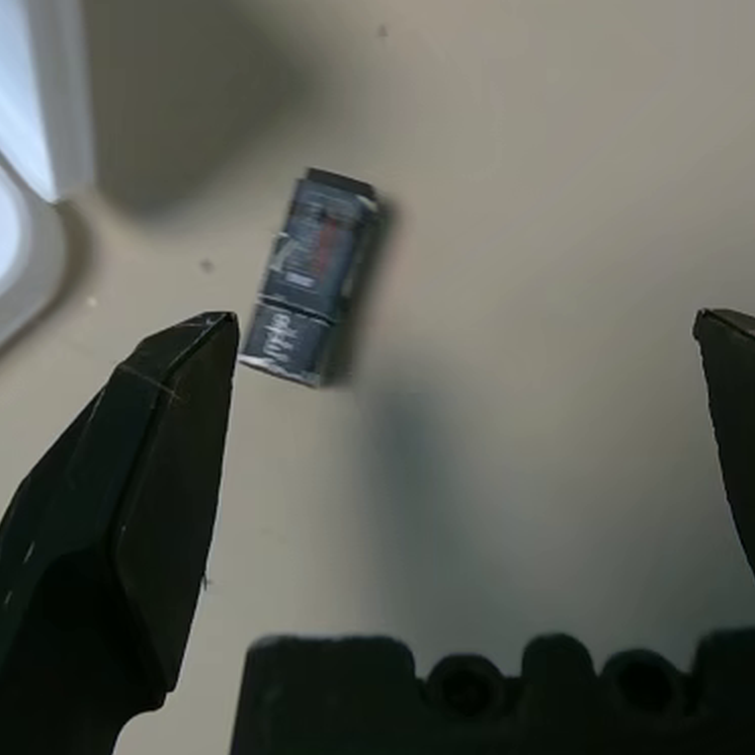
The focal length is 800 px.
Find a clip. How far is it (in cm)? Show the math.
Position in the image: (310, 276)
Edge pixels: (288, 378), (347, 178)
Size in the image = sqrt((347 - 288)**2 + (378 - 178)**2) = 209 px
True size ~ 4.3 cm
Depth = focal length * true size / size in the image = 800 * 4.3 / 209 = 16.5 cm
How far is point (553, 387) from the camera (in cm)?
16.7
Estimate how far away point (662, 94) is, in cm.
17.8
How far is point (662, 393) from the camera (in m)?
0.165
